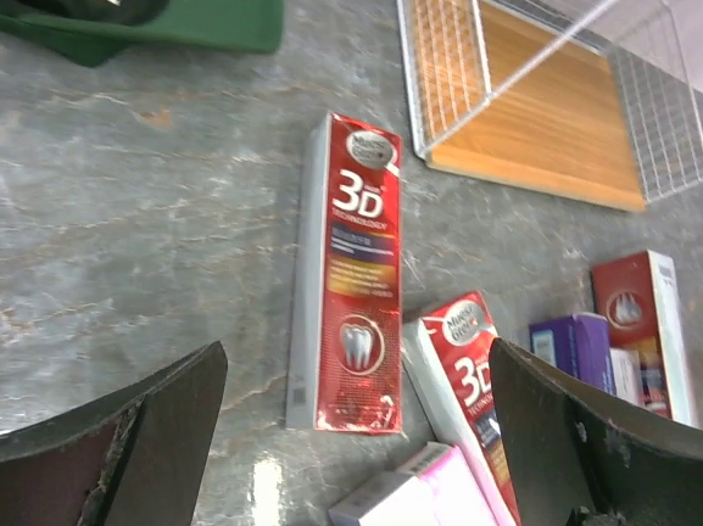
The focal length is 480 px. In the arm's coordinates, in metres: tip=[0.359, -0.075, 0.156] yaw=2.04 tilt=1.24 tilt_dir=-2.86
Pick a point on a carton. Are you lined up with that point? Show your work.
Carton: at (345, 346)
Going straight down, the gripper lands at: (236, 395)
Gap right in the image ~ 0.049 m
Gap up in the image ~ 0.026 m
Image right, in the arm's axes = (cos(yaw), sin(yaw)) = (cos(2.04), sin(2.04)) = (-0.452, 0.892)
Image up, in the arm's axes = (-sin(yaw), cos(yaw)) = (-0.892, -0.452)
Move = gap right * image right + gap up * image up = 0.049 * (-0.452, 0.892) + 0.026 * (-0.892, -0.452) = (-0.045, 0.032) m
Target = tip + move = (0.359, -0.075) + (-0.045, 0.032) = (0.314, -0.043) m
Length of the move = sqrt((-0.045)**2 + 0.032**2) = 0.055 m
Lined up (within 0.02 m)? 0.055 >= 0.02, so no
